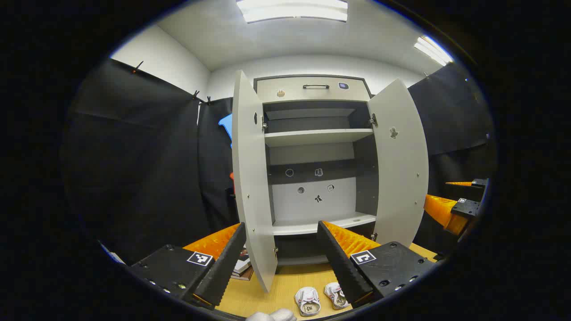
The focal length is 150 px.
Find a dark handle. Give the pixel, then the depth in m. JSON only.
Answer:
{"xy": [316, 86], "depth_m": 0.528}

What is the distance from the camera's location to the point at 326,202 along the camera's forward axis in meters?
0.704

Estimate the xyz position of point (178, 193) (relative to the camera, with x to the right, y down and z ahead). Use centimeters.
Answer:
(-65.8, 22.5, 68.3)

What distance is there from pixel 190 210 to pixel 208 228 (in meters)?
0.212

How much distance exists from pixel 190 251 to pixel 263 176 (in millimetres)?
391

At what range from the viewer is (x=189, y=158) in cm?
82.7

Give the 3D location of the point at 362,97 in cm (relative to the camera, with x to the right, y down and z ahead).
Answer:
(34.9, -32.9, 51.2)

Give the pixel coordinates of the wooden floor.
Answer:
(285, 287)

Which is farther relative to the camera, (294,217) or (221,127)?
(221,127)

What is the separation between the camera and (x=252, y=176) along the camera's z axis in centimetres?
34.9

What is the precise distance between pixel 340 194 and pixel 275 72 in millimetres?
1912

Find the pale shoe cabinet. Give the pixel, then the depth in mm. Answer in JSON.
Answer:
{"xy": [314, 156], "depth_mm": 715}

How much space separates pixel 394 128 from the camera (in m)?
0.360

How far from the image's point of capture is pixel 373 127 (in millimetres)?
496

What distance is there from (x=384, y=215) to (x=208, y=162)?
1.074 m

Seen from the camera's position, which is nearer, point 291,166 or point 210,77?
point 291,166

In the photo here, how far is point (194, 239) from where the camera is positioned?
0.672 m

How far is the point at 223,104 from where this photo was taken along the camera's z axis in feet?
3.218

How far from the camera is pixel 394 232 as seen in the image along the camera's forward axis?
328 millimetres

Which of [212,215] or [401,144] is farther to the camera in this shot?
[212,215]
